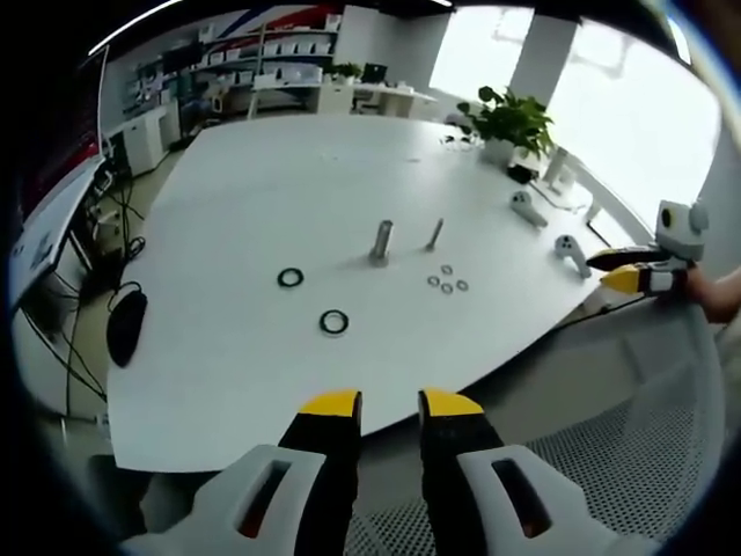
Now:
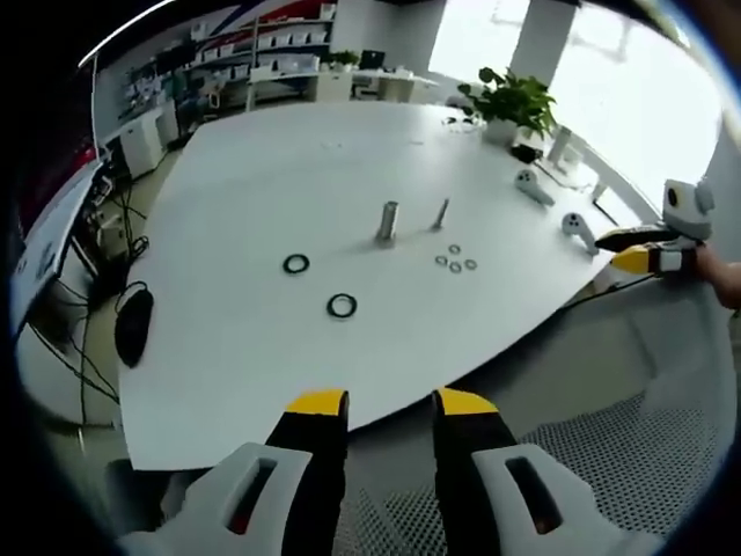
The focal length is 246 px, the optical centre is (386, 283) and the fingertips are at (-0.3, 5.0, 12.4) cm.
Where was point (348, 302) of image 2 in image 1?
[340, 318]
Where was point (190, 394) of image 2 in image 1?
[183, 401]
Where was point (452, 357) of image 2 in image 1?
[439, 373]
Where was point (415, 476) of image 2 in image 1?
[401, 491]
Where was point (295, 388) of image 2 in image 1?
[290, 399]
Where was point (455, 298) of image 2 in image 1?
[445, 318]
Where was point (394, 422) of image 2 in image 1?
[384, 438]
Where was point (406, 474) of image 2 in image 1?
[393, 489]
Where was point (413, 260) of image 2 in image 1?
[406, 279]
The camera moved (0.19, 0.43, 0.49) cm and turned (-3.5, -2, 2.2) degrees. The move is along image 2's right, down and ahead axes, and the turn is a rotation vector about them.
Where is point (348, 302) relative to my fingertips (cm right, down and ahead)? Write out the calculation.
In image 1: (340, 318)
Lens distortion: small
Without the rotation = (340, 318) rotated by (3.5, 2, -2.2) degrees = (350, 304)
Parallax in x = 350 - 348 = 2 px, too small to triangulate
Depth by eye ≈ 28.6 cm
Right of the camera = (x - centre x) · depth / focal length = (348 - 386) · 28.6 / 246 = -4.4 cm
Down from the camera = (y - centre y) · depth / focal length = (302 - 283) · 28.6 / 246 = 2.2 cm
From the fingertips = (right, down, depth) - fingertips = (-4.4, 2.2, 28.6) - (-0.3, 5.0, 12.4) = (-4.1, -2.8, 16.2) cm
Between the fingers? no
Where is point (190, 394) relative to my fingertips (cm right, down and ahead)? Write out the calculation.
In image 1: (183, 401)
Lens distortion: too large to triangulate
Depth by eye ≈ 18.4 cm
Right of the camera ≈ -21.4 cm
Down from the camera ≈ 12.1 cm
From the fingertips = (right, down, depth) - fingertips = (-21.4, 12.1, 18.4) - (-0.3, 5.0, 12.4) = (-21.1, 7.1, 6.0) cm
Between the fingers? no
